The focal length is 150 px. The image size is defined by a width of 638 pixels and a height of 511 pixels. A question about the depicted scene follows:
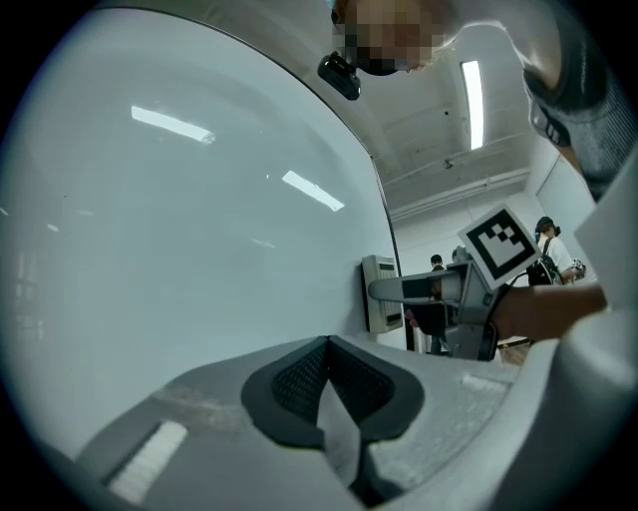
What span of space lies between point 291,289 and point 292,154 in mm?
194

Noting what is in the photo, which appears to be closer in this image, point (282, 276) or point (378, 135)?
point (282, 276)

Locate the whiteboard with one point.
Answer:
[179, 240]

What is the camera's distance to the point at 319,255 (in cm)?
19.3

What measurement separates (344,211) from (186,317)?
0.855 ft

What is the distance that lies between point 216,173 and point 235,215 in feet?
0.155

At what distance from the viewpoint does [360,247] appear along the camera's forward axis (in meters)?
0.275

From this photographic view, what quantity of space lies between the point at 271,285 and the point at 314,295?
0.056 m

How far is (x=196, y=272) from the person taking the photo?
94mm

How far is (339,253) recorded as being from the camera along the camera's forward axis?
22.5 cm

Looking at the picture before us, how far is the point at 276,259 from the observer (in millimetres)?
147

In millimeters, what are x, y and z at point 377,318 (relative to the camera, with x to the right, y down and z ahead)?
(88, 97, 215)

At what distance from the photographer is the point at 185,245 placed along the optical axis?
0.091m

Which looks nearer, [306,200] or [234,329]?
[234,329]

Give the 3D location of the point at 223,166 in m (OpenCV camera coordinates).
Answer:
(-0.097, -0.090, 0.121)

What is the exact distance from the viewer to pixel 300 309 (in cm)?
15.4

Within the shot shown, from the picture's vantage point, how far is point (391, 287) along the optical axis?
199mm

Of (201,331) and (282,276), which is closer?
(201,331)
